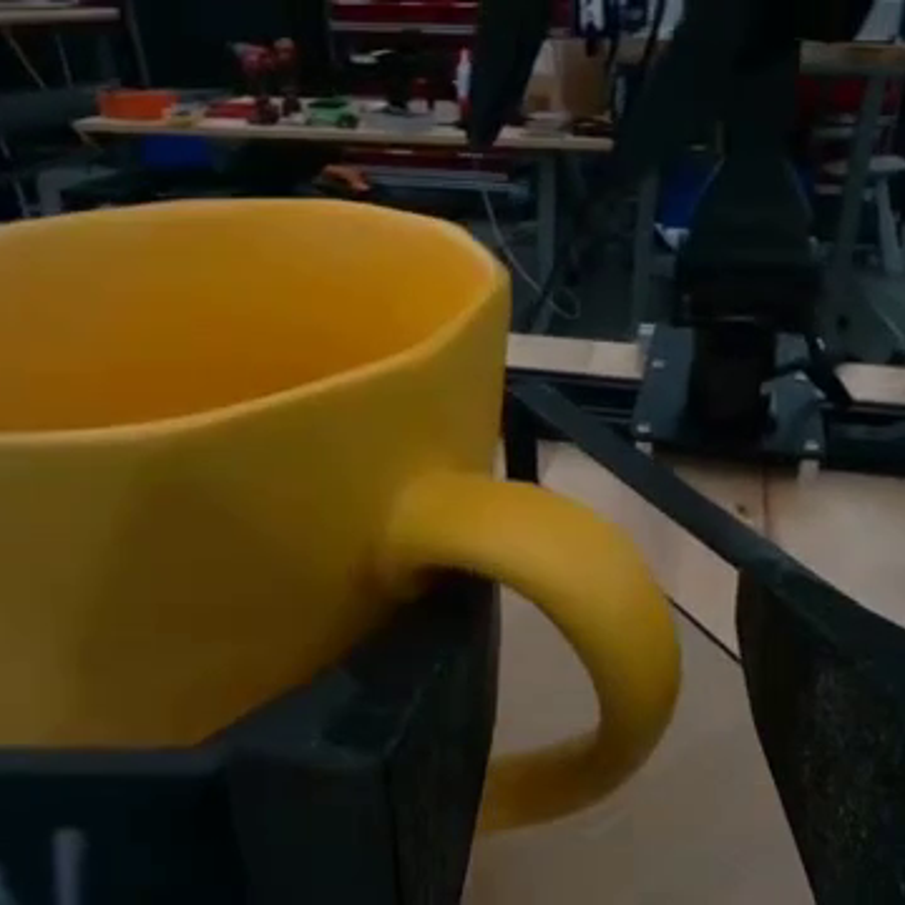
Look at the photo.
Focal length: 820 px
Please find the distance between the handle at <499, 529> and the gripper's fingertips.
About 0.032 meters.
